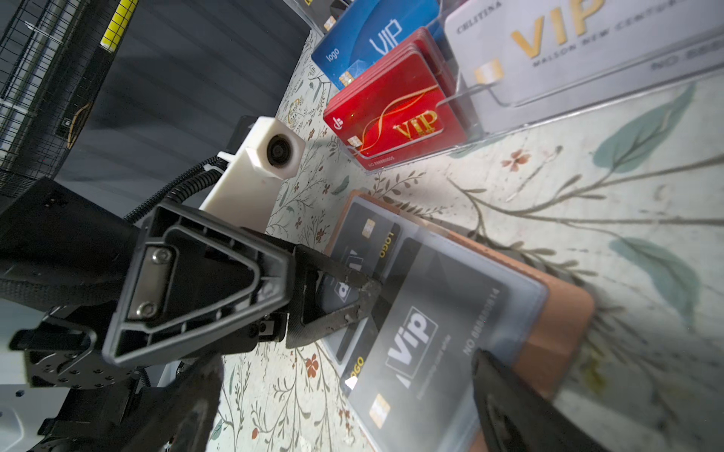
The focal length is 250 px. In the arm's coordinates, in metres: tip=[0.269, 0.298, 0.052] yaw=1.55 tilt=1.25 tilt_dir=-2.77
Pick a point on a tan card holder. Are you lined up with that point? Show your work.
Tan card holder: pixel (560, 313)
Where the gripper would land if lowered vertically: (408, 372)
Offset right in the image: about 0.063 m
Offset up in the image: about 0.011 m
Image right, in the arm's axes = (cos(yaw), sin(yaw)) = (cos(1.55), sin(1.55)) = (0.021, 1.000)
Image up, in the arm's axes = (-sin(yaw), cos(yaw)) = (-1.000, 0.021)
Move = offset right * image right + offset up * image up = 0.063 * (0.021, 1.000) + 0.011 * (-1.000, 0.021) = (-0.010, 0.063) m
Target = tip + move = (0.269, 0.298) + (-0.010, 0.063) = (0.259, 0.361) m
Length of the move = sqrt((-0.010)^2 + 0.063^2) = 0.064 m
Lined up (within 0.02 m)? 0.064 >= 0.02, so no
